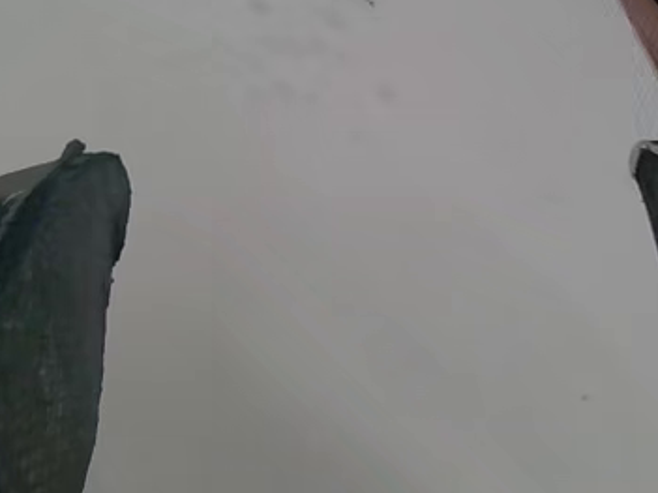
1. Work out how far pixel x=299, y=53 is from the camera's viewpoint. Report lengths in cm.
~23.1 cm
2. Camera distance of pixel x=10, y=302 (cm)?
~6.3 cm
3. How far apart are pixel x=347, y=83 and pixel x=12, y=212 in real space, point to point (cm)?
~17.2 cm
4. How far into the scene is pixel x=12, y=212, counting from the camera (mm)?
~69 mm
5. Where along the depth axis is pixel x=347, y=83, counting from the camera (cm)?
~23.0 cm
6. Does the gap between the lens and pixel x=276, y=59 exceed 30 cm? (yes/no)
No
